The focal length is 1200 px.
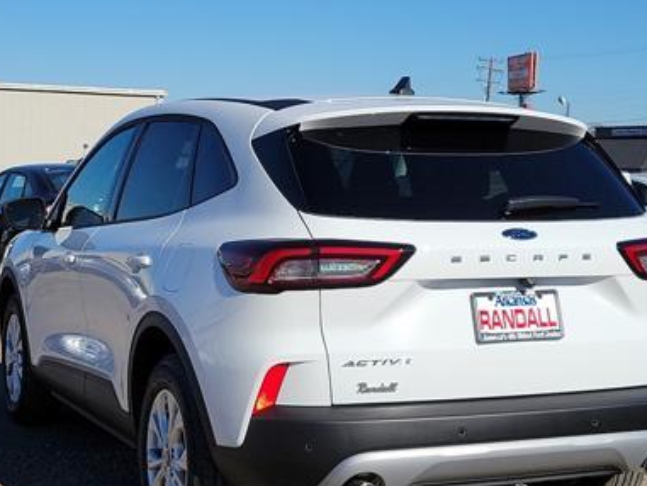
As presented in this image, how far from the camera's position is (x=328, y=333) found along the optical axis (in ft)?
12.6

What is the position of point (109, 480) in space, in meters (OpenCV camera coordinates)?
(-1.00, 1.11, 5.63)

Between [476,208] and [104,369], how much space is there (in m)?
1.94

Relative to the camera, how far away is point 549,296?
410 centimetres

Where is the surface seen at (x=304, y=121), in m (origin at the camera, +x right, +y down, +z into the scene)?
(-0.06, -0.42, 4.20)

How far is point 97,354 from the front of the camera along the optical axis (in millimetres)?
5295

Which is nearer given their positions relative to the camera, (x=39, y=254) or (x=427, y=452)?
(x=427, y=452)

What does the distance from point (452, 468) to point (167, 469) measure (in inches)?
45.1

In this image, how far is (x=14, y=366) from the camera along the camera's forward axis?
22.8 ft

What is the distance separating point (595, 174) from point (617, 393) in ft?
2.76

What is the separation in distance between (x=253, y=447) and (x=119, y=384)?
4.15ft

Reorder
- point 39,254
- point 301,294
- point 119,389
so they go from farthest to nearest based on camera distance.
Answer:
point 39,254 → point 119,389 → point 301,294

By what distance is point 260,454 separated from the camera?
3.85 meters

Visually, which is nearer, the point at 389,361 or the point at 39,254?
the point at 389,361

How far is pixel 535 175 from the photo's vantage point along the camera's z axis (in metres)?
4.32

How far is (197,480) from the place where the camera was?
414 cm

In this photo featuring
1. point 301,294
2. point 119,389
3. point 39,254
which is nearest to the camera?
point 301,294

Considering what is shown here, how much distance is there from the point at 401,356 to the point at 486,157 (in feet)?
2.83

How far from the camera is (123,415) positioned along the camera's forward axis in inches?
196

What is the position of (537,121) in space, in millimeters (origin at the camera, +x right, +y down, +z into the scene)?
(795, -451, 4454)

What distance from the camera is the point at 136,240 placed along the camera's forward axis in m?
4.88

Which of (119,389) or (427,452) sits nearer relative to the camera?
(427,452)

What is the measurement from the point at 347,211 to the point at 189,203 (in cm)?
86
